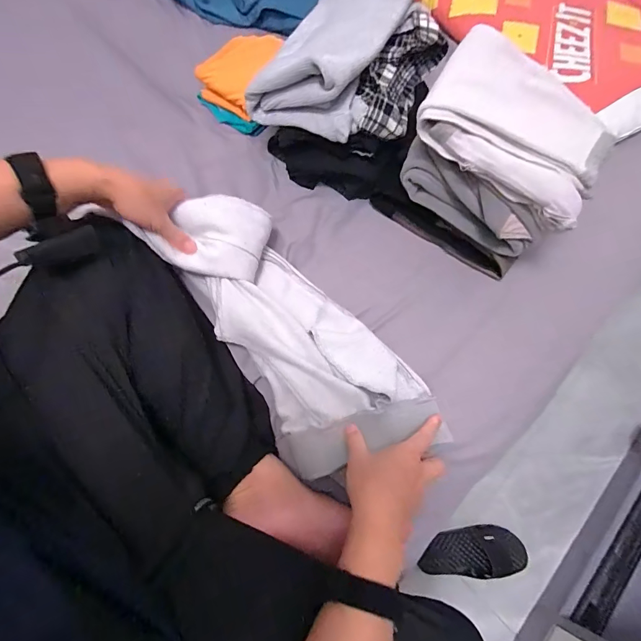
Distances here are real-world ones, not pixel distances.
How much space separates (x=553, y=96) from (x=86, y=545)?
2.339ft

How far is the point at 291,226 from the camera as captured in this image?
59.1 cm

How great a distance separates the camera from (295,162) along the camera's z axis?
0.599 metres

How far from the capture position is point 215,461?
42.2 centimetres

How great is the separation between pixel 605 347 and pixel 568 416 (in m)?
0.244

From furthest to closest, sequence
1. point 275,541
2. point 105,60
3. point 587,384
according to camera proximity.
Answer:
1. point 587,384
2. point 105,60
3. point 275,541

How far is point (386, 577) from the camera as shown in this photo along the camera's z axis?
30.8cm

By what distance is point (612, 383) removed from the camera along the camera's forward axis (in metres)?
1.036

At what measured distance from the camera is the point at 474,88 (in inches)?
18.10

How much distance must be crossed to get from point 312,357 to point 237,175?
0.365 m

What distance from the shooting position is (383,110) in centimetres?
49.8

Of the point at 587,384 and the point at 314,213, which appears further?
the point at 587,384

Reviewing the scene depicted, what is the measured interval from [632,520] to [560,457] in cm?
19.2

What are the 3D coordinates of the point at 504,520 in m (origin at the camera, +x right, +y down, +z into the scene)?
(0.442, 0.479, 0.887)

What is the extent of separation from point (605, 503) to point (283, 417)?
2.900 feet

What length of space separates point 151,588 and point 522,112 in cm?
65.2

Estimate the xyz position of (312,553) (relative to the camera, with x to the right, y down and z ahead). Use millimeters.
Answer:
(-9, 244, 389)

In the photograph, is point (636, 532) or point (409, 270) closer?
point (409, 270)

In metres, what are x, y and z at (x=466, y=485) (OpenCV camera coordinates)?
(0.193, 0.217, 0.486)

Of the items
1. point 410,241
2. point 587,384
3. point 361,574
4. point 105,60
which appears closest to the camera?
point 361,574

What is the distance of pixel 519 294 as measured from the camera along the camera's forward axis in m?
0.552

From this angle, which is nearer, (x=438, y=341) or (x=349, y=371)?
(x=349, y=371)

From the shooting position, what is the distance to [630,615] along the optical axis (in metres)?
0.705
